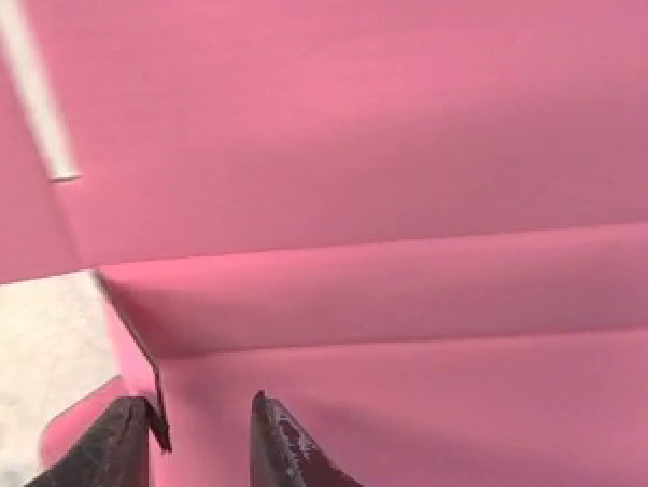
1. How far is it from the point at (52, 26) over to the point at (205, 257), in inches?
approx. 1.9in
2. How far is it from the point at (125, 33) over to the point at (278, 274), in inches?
approx. 2.1in
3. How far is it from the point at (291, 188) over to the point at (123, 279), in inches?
approx. 1.5in
